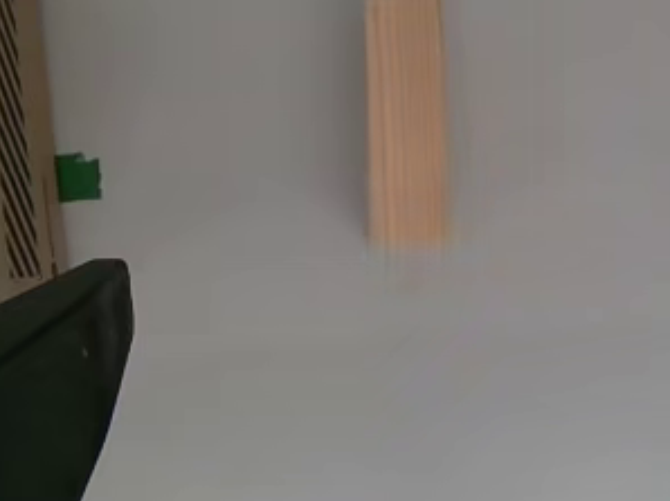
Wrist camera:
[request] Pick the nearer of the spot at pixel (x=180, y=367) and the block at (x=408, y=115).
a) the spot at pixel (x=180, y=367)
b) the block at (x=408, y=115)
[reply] b) the block at (x=408, y=115)
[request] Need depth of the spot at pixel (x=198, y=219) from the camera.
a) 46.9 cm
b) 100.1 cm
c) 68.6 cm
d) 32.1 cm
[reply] a) 46.9 cm
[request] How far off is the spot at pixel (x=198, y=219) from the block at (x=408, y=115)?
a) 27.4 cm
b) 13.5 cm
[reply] b) 13.5 cm
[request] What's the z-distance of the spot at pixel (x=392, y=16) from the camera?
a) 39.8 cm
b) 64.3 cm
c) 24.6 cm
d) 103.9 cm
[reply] a) 39.8 cm
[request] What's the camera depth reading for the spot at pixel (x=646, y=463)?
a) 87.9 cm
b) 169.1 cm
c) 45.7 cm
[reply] c) 45.7 cm
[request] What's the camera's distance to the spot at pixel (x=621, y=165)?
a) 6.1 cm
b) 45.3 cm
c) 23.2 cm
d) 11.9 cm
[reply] b) 45.3 cm
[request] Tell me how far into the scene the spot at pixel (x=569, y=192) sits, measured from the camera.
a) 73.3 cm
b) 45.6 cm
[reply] b) 45.6 cm
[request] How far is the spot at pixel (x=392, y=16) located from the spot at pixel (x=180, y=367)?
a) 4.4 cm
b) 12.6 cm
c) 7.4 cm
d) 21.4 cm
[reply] d) 21.4 cm
